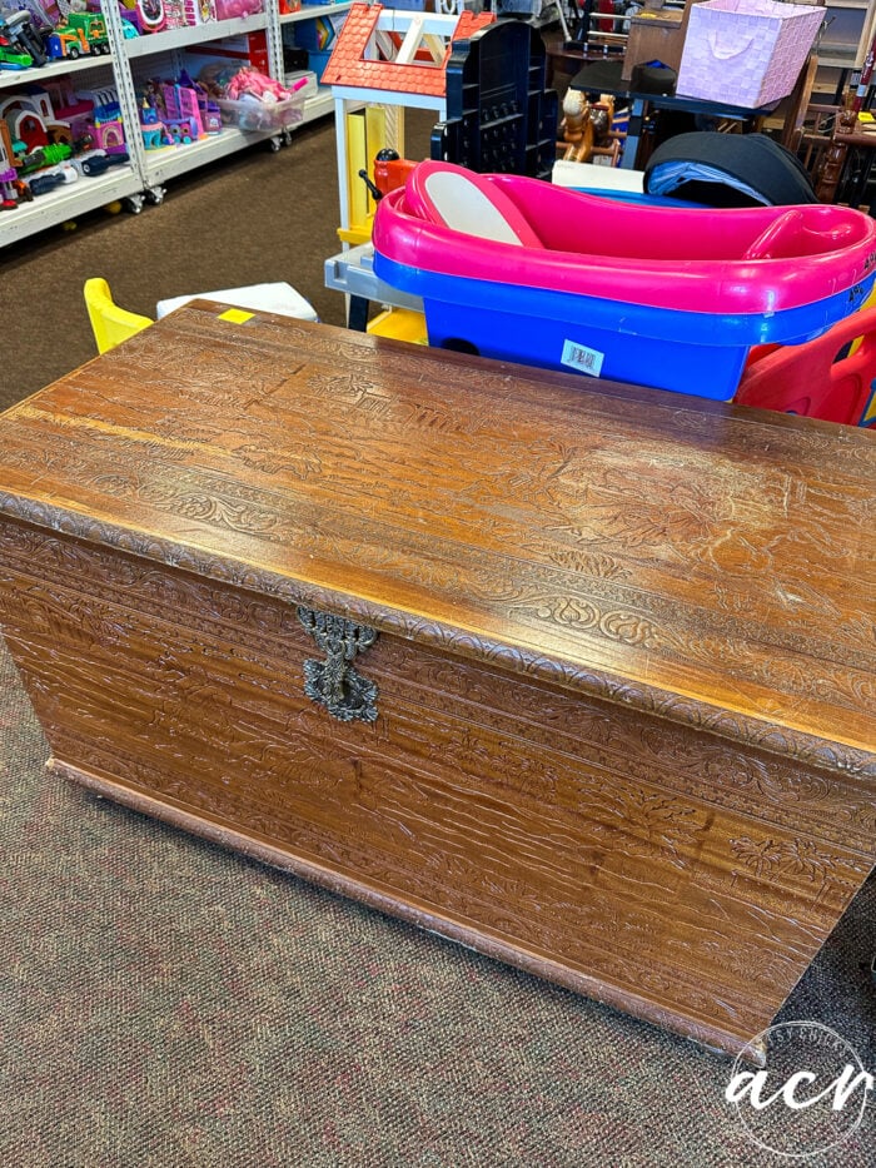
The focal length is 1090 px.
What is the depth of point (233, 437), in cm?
132.1
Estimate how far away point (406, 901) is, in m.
1.46
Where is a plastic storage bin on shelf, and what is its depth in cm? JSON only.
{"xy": [262, 113], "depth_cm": 407.8}
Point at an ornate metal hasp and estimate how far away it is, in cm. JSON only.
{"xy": [338, 667], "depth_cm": 122.4}
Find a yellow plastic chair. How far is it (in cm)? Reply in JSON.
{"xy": [109, 316], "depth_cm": 174.7}
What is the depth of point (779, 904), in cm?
117.3
